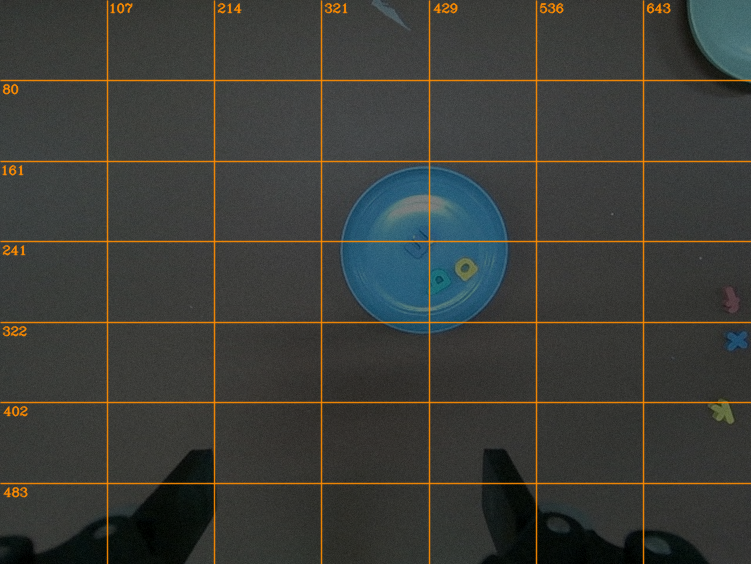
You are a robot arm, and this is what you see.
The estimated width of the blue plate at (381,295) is 19.9 centimeters.
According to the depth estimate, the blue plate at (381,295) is 56.1 centimeters from the camera.
